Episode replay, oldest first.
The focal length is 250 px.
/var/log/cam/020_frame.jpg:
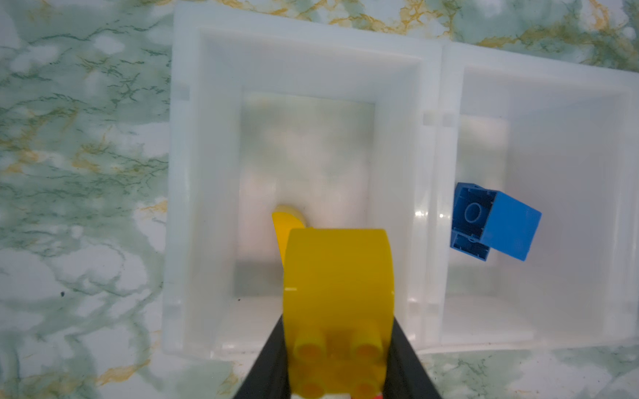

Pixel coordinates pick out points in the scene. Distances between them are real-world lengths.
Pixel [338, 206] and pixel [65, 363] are 22.0 centimetres apart.
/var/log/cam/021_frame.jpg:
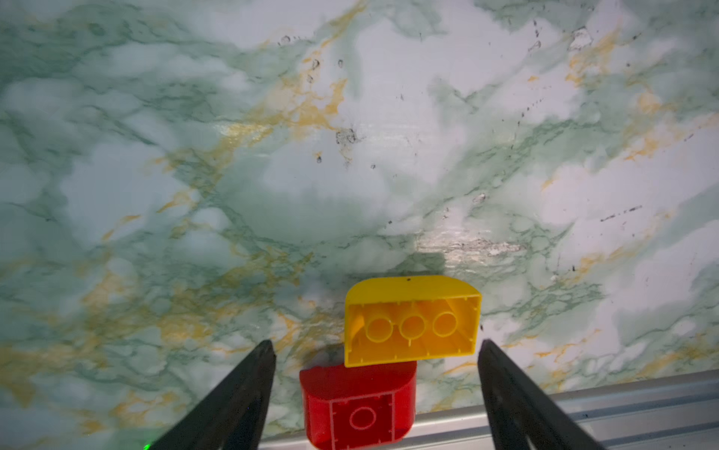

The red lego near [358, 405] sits 12.5 centimetres from the camera.
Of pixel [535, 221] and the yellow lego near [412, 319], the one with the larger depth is pixel [535, 221].
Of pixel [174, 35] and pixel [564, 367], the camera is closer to pixel [174, 35].
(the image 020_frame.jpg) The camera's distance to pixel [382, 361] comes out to 7.4 centimetres.
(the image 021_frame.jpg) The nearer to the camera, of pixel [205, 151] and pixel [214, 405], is pixel [214, 405].
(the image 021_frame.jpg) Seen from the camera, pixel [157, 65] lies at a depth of 10.0 centimetres.
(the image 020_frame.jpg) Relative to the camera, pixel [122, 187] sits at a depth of 18.4 centimetres.
